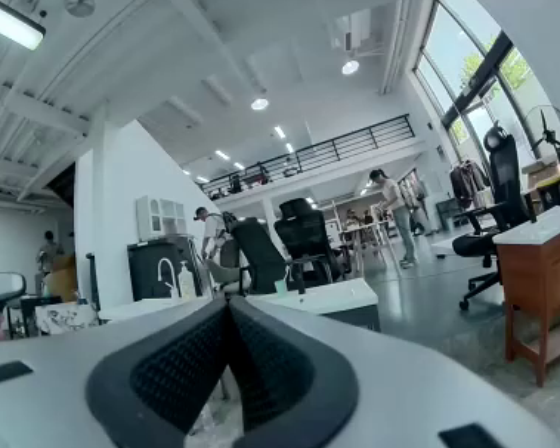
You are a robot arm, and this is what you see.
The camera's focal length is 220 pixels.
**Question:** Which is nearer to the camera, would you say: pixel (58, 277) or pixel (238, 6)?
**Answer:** pixel (238, 6)

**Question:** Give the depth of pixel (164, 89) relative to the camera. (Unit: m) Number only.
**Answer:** 1.61

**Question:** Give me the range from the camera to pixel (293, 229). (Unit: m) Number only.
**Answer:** 2.08

